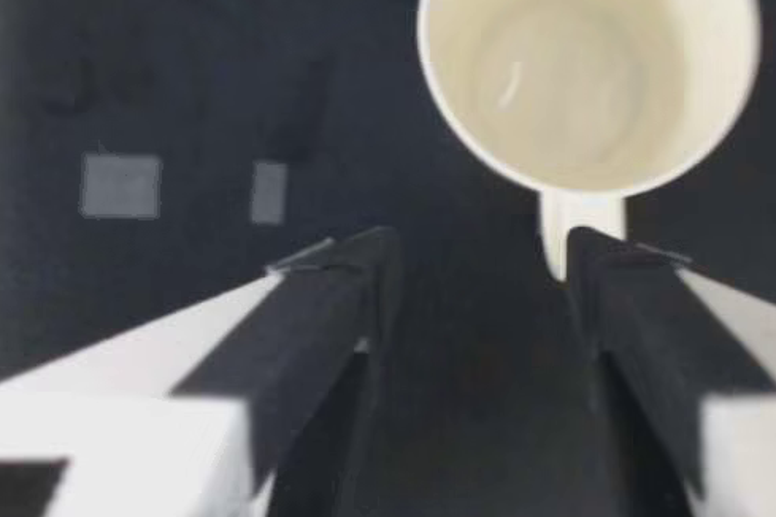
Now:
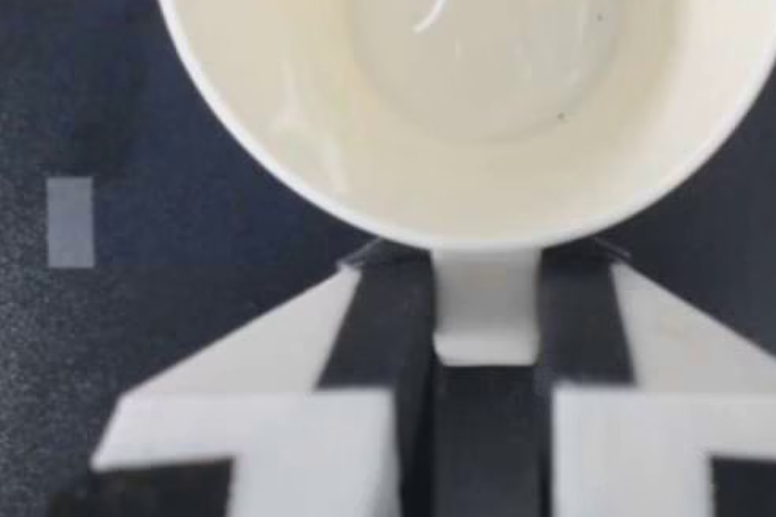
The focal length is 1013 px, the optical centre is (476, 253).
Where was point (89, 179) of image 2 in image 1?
[285, 165]
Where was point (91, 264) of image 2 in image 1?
[280, 222]
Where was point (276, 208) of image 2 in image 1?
[406, 193]
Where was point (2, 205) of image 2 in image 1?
[219, 176]
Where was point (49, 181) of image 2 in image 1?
[257, 163]
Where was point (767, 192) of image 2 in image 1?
[728, 205]
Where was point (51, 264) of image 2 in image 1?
[252, 220]
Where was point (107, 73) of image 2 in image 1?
[302, 97]
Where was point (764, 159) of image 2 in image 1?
[726, 183]
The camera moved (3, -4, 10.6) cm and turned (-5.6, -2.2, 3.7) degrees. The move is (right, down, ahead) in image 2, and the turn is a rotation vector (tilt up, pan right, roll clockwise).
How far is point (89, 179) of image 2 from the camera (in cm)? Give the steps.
Match in image 1: (285, 165)
Lens distortion: small
With the camera's turn undone = (285, 165) rotated by (5.6, 2.2, -3.7) degrees = (314, 76)
Shift in x = 314 − 89 = 225 px
Pixels from centre = 314 − 476 = -162 px
Depth = (focal length × move right − pixels from centre × move ahead) ÷ shift = (1013 × 3 − (-162) × 10.6) ÷ 225 = (3039 − (-1717.2)) ÷ 225 = 4756.2 ÷ 225 = 21.1 cm
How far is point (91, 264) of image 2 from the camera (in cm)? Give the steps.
Match in image 1: (280, 222)
Lens distortion: small
With the camera's turn undone = (280, 222) rotated by (5.6, 2.2, -3.7) degrees = (314, 134)
Shift in x = 314 − 91 = 223 px
Pixels from centre = 314 − 476 = -162 px
Depth = (focal length × move right − pixels from centre × move ahead) ÷ shift = (1013 × 3 − (-162) × 10.6) ÷ 223 = (3039 − (-1717.2)) ÷ 223 = 4756.2 ÷ 223 = 21.3 cm
